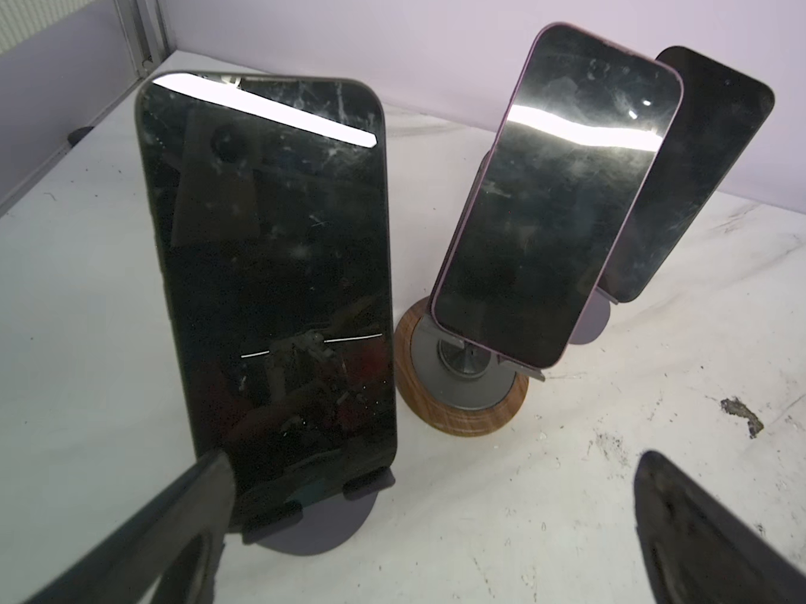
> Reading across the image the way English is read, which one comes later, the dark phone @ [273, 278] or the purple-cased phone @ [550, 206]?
the purple-cased phone
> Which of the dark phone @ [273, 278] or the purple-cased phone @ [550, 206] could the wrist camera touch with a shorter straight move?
the dark phone
